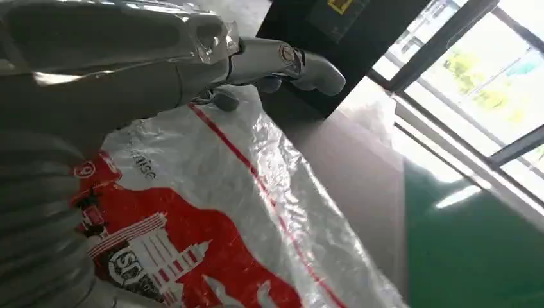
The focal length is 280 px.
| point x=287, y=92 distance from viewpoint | 42.1 cm |
